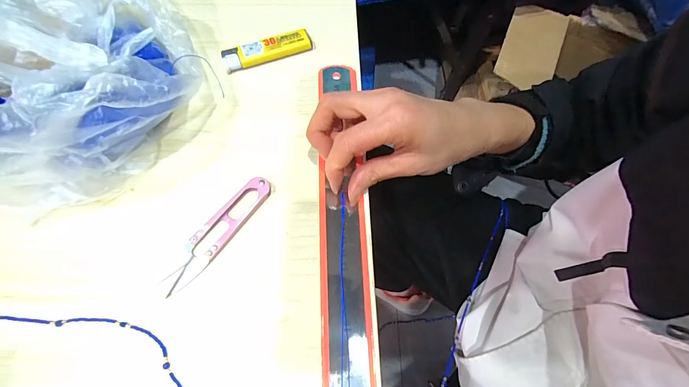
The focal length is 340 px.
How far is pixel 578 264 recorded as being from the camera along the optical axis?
0.989 feet

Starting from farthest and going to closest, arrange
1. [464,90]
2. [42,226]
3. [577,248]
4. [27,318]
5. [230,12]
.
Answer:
[464,90] > [230,12] > [577,248] > [42,226] > [27,318]

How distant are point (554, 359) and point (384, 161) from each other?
0.818 feet

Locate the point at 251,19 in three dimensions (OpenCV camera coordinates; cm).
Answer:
(-9.2, -17.4, 33.6)

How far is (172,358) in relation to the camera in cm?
21.7

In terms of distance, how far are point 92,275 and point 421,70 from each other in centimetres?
90.4

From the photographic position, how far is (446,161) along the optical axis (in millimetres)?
244

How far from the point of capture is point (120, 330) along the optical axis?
22.1 centimetres

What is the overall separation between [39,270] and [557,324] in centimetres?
42.7

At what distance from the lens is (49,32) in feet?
0.781

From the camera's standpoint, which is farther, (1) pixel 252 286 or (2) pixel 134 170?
(2) pixel 134 170

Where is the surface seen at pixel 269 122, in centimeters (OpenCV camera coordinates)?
(-6.4, -6.1, 28.9)

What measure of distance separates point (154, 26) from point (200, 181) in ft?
0.424

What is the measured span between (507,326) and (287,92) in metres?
0.293

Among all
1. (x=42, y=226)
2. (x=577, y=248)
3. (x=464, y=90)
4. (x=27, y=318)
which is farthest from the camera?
(x=464, y=90)

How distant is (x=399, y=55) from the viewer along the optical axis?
931 mm

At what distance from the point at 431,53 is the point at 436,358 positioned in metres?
0.753

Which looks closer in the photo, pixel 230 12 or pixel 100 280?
pixel 100 280

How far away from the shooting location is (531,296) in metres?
0.318

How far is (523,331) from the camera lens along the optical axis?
1.005 feet

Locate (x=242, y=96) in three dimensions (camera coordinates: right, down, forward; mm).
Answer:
(-90, -86, 298)

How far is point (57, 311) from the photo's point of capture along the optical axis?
22.5cm

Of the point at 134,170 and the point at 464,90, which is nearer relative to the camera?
the point at 134,170
